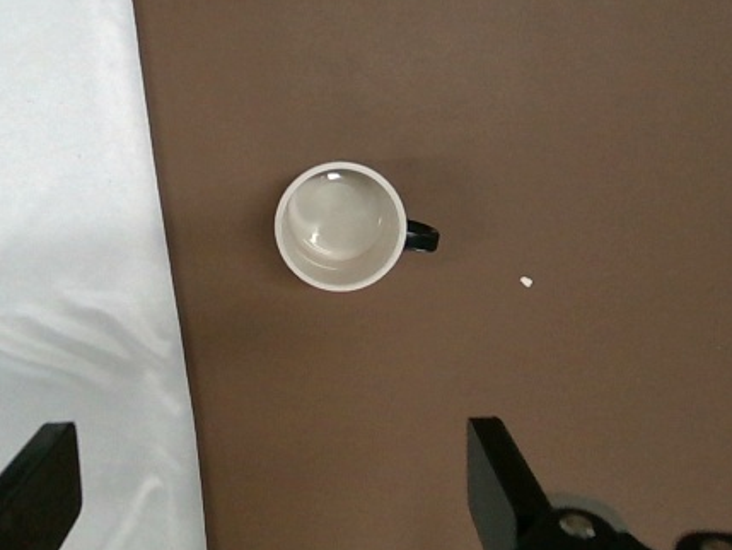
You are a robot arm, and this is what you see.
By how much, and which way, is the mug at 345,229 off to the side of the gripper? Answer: That's 1.5in to the right.
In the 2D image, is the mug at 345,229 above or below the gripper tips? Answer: The mug at 345,229 appears above the gripper tips in the 2D image.
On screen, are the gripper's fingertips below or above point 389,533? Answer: The gripper's fingertips appear above point 389,533 in the 2D image.
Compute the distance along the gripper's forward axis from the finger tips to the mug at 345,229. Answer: 15.7in.
